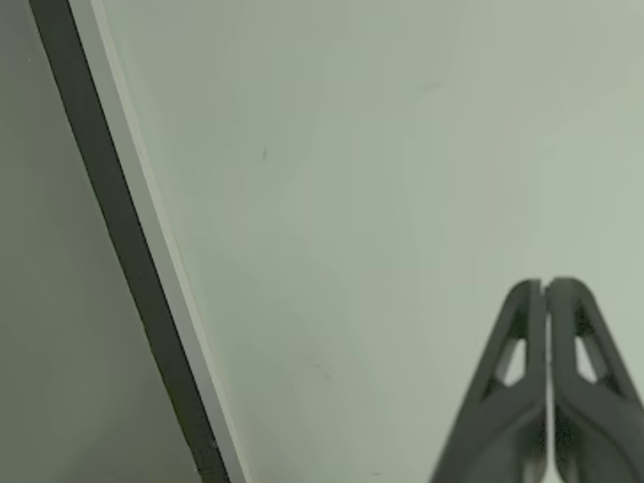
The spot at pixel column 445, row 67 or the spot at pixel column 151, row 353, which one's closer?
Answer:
spot at pixel column 445, row 67
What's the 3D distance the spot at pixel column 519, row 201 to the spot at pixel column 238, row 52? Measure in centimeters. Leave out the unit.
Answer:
30.4
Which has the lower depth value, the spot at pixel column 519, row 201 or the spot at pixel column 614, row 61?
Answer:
spot at pixel column 614, row 61
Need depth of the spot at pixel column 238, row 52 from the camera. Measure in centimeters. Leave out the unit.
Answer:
66.3
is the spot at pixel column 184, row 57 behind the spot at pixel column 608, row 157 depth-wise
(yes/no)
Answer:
Yes.
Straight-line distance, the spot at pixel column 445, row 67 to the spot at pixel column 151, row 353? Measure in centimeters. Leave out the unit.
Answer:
51.1
